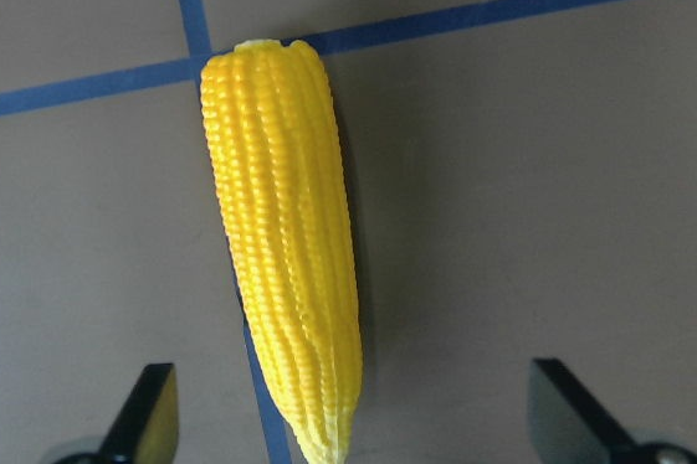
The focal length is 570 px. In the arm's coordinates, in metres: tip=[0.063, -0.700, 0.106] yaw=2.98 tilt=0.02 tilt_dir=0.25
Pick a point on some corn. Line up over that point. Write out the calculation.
Corn: at (270, 125)
Spot straight below the gripper: (337, 292)
Error right in the picture: about -0.026 m
Error up in the picture: about 0.067 m
Picture right, in the arm's axes = (cos(yaw), sin(yaw)) = (cos(2.98), sin(2.98)) = (-0.987, 0.161)
Picture up, in the arm's axes = (-sin(yaw), cos(yaw)) = (-0.161, -0.987)
Move = error right * picture right + error up * picture up = -0.026 * (-0.987, 0.161) + 0.067 * (-0.161, -0.987) = (0.015, -0.070) m
New position = tip + move = (0.063, -0.700) + (0.015, -0.070) = (0.078, -0.770) m
Length of the move = sqrt(0.015^2 + (-0.070)^2) = 0.072 m
Lined up already (within 0.02 m)? 0.072 >= 0.02, so no
